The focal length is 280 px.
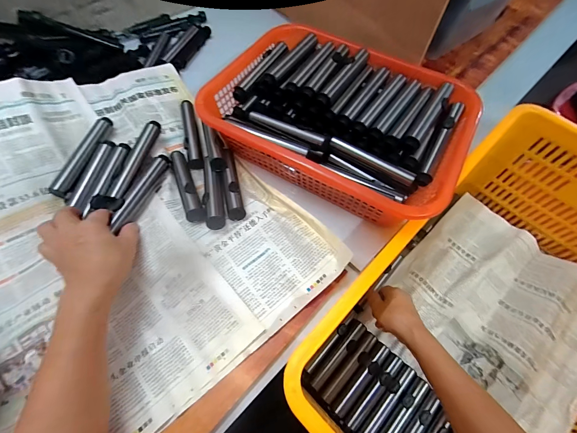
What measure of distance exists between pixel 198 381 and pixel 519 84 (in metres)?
1.512

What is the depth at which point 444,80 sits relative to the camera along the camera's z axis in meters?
0.481

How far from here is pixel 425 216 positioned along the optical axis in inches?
13.70

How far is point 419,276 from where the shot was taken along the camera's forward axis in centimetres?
58.4

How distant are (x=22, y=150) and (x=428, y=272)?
73.5 cm

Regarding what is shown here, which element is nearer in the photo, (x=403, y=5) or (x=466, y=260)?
(x=403, y=5)

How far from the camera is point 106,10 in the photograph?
0.631m

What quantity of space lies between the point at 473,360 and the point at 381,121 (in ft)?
1.488

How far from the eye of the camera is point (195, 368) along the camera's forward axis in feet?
1.133

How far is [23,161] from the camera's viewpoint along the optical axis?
415mm

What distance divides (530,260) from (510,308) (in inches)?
5.12

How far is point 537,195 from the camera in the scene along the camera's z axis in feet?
1.891

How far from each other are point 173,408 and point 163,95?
0.518 metres

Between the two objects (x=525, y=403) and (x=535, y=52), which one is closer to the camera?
(x=525, y=403)

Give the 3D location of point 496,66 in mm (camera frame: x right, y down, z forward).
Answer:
(482, -347, 656)

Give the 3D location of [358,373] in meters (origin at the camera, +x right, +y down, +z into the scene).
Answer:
(0.124, 0.275, 0.497)

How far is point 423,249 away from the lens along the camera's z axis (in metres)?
0.619

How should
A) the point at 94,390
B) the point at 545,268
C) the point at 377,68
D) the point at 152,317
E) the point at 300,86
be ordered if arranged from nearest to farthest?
1. the point at 94,390
2. the point at 152,317
3. the point at 300,86
4. the point at 377,68
5. the point at 545,268

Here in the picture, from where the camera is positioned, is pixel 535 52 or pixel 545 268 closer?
pixel 545 268

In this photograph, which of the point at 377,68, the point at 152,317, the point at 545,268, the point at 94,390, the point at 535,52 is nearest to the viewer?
the point at 94,390

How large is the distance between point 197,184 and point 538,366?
0.680 metres

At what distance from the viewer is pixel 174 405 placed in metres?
0.326

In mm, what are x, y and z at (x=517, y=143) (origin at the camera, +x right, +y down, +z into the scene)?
(440, -140, 545)
